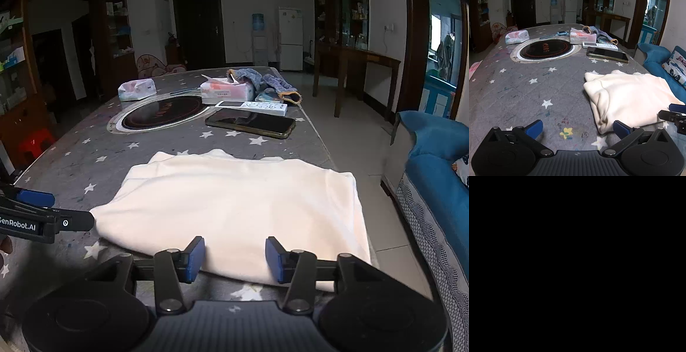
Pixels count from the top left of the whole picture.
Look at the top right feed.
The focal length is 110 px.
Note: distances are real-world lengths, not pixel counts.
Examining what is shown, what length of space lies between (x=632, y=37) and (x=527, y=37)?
2.44m

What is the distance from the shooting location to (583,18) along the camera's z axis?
381.8cm

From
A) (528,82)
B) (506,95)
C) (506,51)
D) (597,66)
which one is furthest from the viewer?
(506,51)

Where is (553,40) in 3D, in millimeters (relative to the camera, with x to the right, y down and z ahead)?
(-121, -245, 516)

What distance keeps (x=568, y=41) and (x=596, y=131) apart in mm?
450

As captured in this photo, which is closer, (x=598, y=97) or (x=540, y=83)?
(x=598, y=97)

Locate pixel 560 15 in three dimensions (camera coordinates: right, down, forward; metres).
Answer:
(-0.693, -3.084, 3.821)

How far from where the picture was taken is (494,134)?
0.07 m

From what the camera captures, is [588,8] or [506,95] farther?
[588,8]

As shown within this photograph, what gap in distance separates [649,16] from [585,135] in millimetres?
4020

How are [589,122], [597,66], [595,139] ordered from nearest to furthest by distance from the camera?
1. [595,139]
2. [589,122]
3. [597,66]

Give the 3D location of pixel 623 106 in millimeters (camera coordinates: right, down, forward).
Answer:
(85, 33, 187)

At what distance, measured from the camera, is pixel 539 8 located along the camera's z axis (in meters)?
3.39

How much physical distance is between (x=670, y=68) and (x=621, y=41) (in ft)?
5.71

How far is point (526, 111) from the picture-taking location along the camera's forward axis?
19.8 centimetres

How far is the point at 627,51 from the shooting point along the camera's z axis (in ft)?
7.15

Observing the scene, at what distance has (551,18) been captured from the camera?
381.4 cm

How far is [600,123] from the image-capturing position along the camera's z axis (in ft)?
0.56

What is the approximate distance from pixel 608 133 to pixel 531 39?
58.9 centimetres

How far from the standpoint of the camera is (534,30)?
707 mm

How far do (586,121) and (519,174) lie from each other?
0.16 meters

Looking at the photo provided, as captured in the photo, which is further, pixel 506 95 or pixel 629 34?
pixel 629 34

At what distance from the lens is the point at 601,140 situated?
0.17 m
